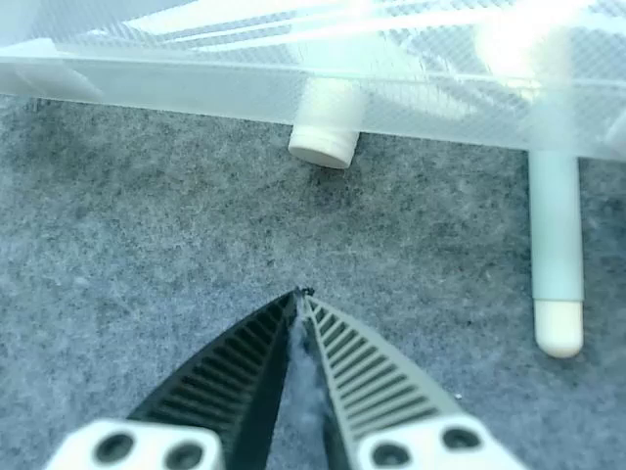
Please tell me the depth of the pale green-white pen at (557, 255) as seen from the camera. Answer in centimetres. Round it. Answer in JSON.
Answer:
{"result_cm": 12}
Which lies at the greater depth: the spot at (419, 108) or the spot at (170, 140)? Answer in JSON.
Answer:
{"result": "spot at (170, 140)"}
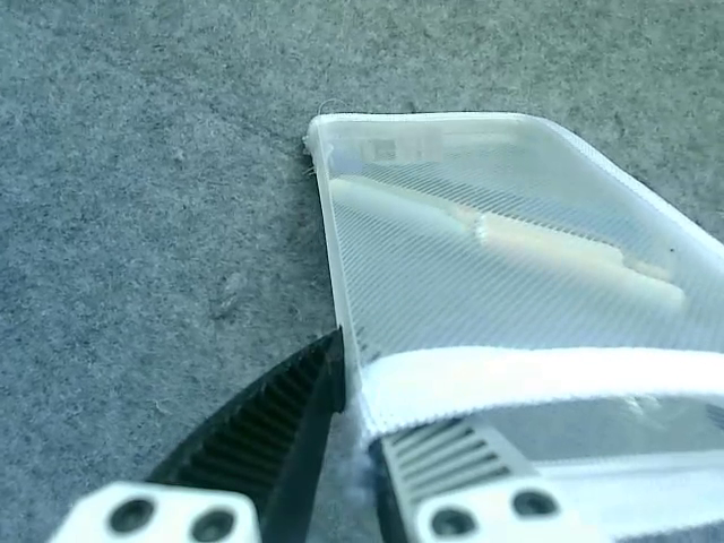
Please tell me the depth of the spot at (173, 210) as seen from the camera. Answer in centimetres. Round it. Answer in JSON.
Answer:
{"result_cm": 27}
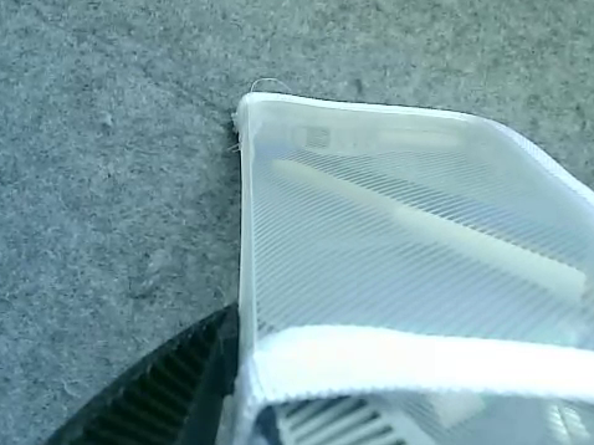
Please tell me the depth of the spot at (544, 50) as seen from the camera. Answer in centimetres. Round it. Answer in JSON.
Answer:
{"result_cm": 30}
